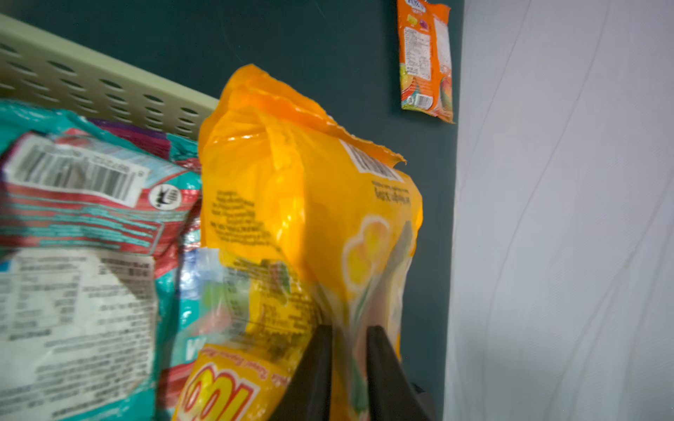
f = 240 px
Relative to my fingers, the yellow packet at (299, 189) is on my left.
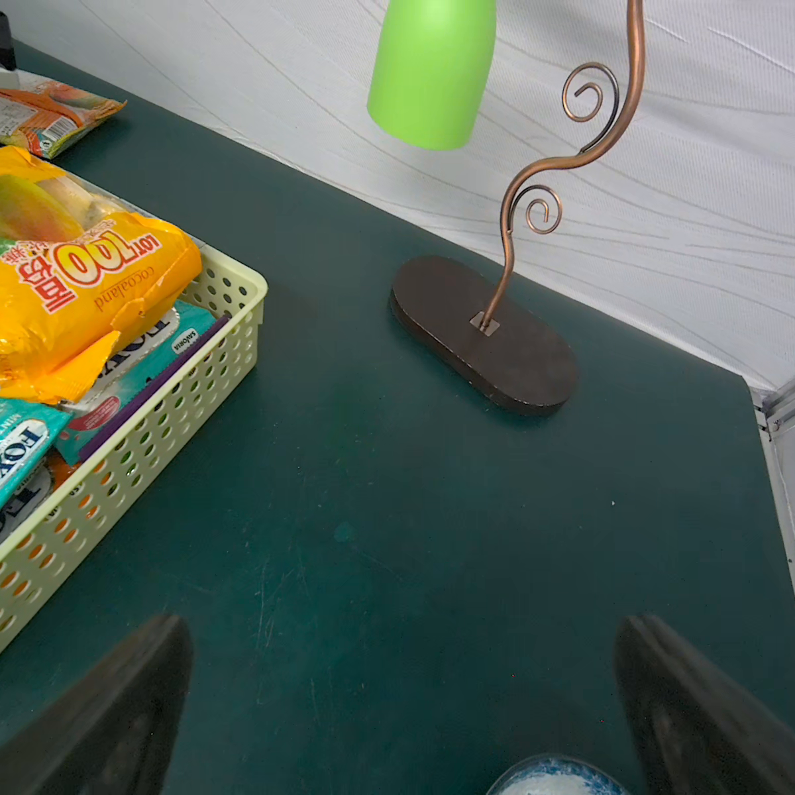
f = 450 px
Relative to my fingers, the yellow candy bag at (21, 275) is on my left.
